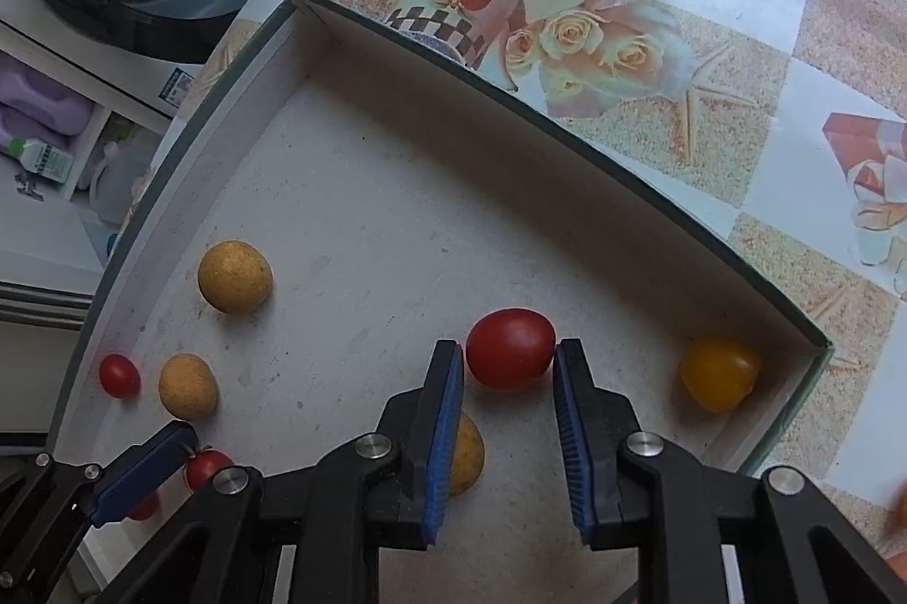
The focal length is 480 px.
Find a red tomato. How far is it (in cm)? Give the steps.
Position in the image: (510, 344)
Edge pixels: (510, 308), (510, 388)
Apparent size = 388 − 308 = 80 px
Physical size ≈ 2.1 cm
Distance from the camera = focal length × physical size / apparent size = 480 × 2.1 / 80 = 12.6 cm
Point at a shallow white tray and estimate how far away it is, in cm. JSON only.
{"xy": [407, 201], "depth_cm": 15.5}
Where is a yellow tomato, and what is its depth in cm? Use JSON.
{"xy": [720, 369], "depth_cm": 11.0}
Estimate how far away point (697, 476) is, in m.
0.068
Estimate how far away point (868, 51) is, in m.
0.131
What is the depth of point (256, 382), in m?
0.152
